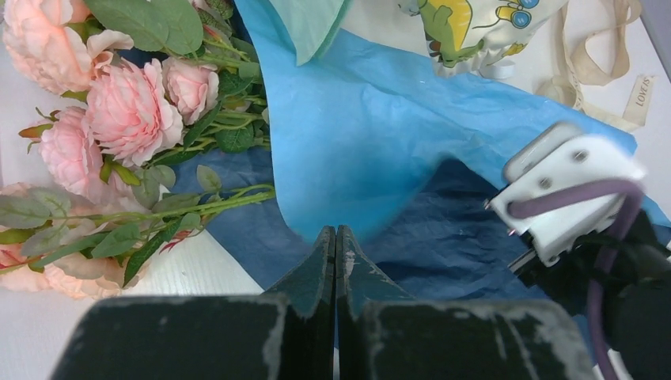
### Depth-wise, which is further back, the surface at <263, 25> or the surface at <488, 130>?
Of the surface at <263, 25> and the surface at <488, 130>, the one farther from the camera is the surface at <488, 130>.

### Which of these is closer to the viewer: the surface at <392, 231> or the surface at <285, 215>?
When the surface at <392, 231> and the surface at <285, 215> are compared by distance to the camera, the closer is the surface at <285, 215>.

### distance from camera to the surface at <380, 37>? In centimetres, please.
The range from the camera to the surface at <380, 37> is 38.3 centimeters.

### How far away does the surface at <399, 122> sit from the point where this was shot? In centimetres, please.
The surface at <399, 122> has a depth from the camera of 32.1 centimeters.

